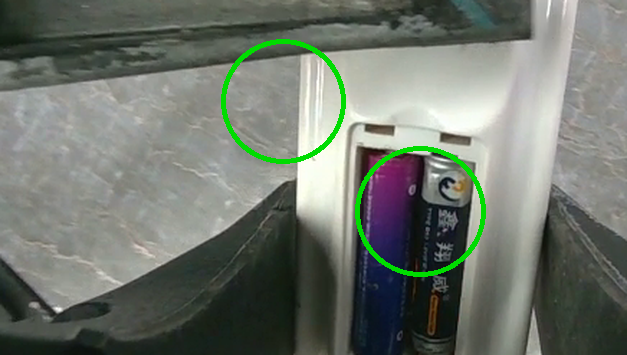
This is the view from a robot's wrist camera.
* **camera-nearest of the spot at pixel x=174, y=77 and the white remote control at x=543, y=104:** white remote control at x=543, y=104
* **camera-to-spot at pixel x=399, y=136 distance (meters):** 0.113
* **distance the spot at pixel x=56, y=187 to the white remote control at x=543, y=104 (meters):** 0.388
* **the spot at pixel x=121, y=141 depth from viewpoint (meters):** 0.424
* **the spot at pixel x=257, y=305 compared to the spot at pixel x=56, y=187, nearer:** spot at pixel x=257, y=305
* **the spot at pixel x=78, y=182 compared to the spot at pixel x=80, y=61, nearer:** spot at pixel x=80, y=61
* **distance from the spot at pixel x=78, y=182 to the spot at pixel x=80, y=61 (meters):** 0.370
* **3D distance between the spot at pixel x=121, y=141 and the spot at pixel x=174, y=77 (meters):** 0.053
